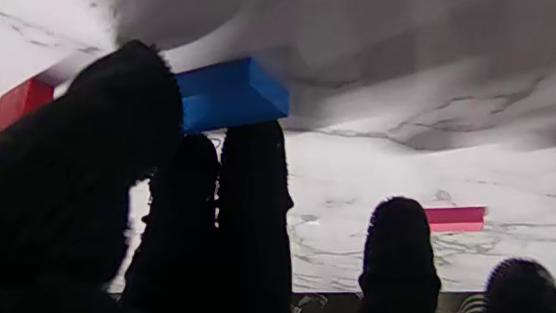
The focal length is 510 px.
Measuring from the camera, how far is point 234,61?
113mm

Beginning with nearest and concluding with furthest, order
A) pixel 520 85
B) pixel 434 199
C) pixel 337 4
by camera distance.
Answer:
1. pixel 337 4
2. pixel 520 85
3. pixel 434 199

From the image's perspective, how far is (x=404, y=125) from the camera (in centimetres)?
14.7

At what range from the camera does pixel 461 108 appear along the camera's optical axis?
13.5cm

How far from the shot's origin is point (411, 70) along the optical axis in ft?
0.382

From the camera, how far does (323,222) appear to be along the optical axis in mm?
269

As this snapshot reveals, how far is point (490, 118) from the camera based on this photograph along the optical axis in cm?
14.1

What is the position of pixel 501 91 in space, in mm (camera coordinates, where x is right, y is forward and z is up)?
(52, 125, 16)

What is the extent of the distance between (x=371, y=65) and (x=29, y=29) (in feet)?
0.243

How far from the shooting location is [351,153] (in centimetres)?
17.0

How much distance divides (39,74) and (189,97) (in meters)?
0.040

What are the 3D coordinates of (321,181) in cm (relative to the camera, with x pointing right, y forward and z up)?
(1.6, 20.2, -0.9)

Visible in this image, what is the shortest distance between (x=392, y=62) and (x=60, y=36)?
72 millimetres

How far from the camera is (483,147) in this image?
0.529 ft

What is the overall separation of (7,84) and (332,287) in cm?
48.3

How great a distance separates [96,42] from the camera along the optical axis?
0.107m

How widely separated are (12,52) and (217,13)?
5.1 centimetres

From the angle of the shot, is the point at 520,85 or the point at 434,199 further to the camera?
the point at 434,199

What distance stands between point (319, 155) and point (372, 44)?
0.233 ft

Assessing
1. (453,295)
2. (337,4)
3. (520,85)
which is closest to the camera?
(337,4)

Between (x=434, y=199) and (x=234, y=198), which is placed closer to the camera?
(x=234, y=198)

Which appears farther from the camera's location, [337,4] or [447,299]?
[447,299]

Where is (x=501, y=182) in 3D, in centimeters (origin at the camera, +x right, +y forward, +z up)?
(8.0, 19.5, -0.9)
